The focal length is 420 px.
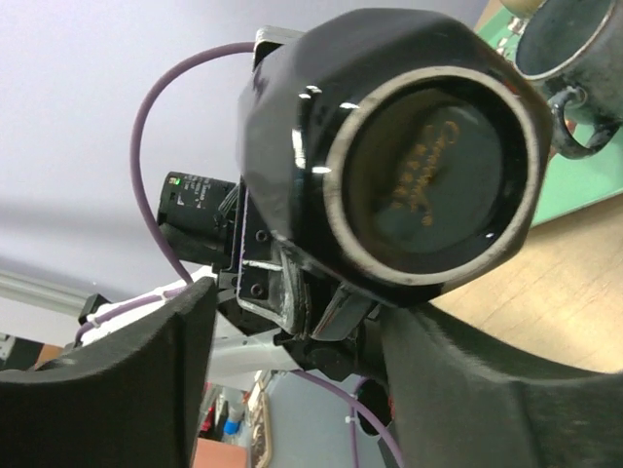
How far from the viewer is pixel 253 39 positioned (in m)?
0.587

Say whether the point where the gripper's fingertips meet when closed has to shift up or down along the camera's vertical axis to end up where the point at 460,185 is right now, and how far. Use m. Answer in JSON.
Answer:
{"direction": "up", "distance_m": 0.028}

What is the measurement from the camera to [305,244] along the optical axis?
0.091 m

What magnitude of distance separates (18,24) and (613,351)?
72.4 centimetres

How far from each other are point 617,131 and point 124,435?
1.200 ft

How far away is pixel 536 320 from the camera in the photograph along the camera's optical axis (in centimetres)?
34.8

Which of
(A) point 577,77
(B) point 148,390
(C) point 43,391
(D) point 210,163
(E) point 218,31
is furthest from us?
(D) point 210,163

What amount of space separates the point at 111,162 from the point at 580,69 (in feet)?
1.945

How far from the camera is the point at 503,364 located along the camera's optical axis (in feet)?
0.237

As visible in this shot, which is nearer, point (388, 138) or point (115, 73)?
point (388, 138)

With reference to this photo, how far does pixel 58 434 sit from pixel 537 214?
0.402 m

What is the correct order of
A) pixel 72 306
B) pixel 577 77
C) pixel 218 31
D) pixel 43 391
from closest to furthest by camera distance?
pixel 43 391 → pixel 577 77 → pixel 218 31 → pixel 72 306

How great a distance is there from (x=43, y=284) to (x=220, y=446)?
44.6 centimetres

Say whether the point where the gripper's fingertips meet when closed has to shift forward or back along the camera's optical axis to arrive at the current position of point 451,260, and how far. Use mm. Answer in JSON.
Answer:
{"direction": "back", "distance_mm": 54}

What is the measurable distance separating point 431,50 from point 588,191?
1.056 ft

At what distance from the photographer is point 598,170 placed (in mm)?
337

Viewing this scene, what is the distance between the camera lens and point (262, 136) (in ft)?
0.323

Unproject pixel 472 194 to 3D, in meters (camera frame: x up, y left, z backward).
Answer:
(0.008, -0.034, -0.091)

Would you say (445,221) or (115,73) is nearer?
(445,221)

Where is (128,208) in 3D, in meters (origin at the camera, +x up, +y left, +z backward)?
(0.041, 0.291, -0.666)

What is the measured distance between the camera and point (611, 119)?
307mm

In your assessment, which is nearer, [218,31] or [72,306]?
[218,31]

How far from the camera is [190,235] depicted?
31.3 centimetres

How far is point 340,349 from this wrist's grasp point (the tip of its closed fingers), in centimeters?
28.5

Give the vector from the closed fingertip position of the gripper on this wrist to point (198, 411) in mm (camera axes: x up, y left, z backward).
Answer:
(-32, 27, 32)

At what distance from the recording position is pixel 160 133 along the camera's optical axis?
24.46 inches

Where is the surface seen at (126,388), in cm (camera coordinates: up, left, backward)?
(-2.6, 3.1, -6.9)
